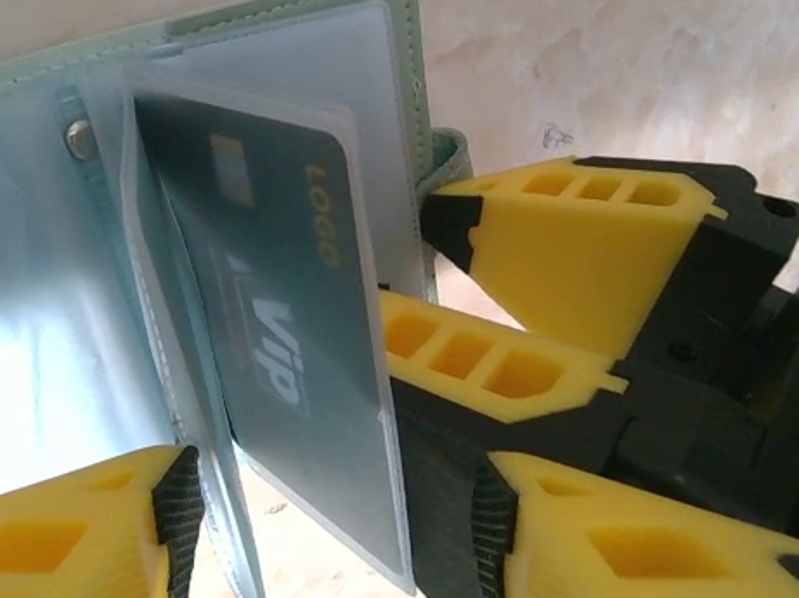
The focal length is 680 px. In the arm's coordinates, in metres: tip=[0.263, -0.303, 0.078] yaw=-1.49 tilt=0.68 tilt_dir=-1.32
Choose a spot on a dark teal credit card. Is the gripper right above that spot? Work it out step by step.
Dark teal credit card: at (266, 316)
Going straight down, the gripper lands at: (166, 334)
Error right in the picture ≈ 0.008 m
Error up in the picture ≈ 0.010 m
Picture right, in the arm's axes = (cos(yaw), sin(yaw)) = (cos(-1.49), sin(-1.49)) = (0.081, -0.997)
Picture up, in the arm's axes = (-sin(yaw), cos(yaw)) = (0.997, 0.081)
Move = error right × picture right + error up × picture up = 0.008 × (0.081, -0.997) + 0.010 × (0.997, 0.081) = (0.011, -0.007) m
Target = tip + move = (0.263, -0.303) + (0.011, -0.007) = (0.274, -0.310) m
Distance to move = √(0.011² + (-0.007)²) = 0.013 m
Lined up (within 0.02 m)? 0.013 < 0.02, so yes
